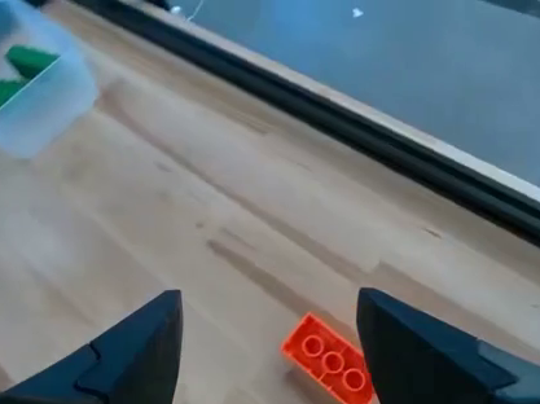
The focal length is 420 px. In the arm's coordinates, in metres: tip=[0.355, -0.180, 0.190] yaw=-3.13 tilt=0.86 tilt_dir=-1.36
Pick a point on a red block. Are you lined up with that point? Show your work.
Red block: pixel (330, 363)
Where the gripper would land, going straight down: (317, 396)
Offset right in the image ≈ 0.011 m
Offset up in the image ≈ 0.019 m
Image right, in the arm's axes = (cos(yaw), sin(yaw)) = (cos(-3.13), sin(-3.13)) = (-1.000, -0.012)
Image up, in the arm's axes = (-sin(yaw), cos(yaw)) = (0.012, -1.000)
Move = offset right × image right + offset up × image up = 0.011 × (-1.000, -0.012) + 0.019 × (0.012, -1.000) = (-0.011, -0.019) m
Target = tip + move = (0.355, -0.180) + (-0.011, -0.019) = (0.344, -0.199) m
Length of the move = √((-0.011)² + (-0.019)²) = 0.022 m
Lined up (within 0.02 m)? 0.022 ≥ 0.02, so no
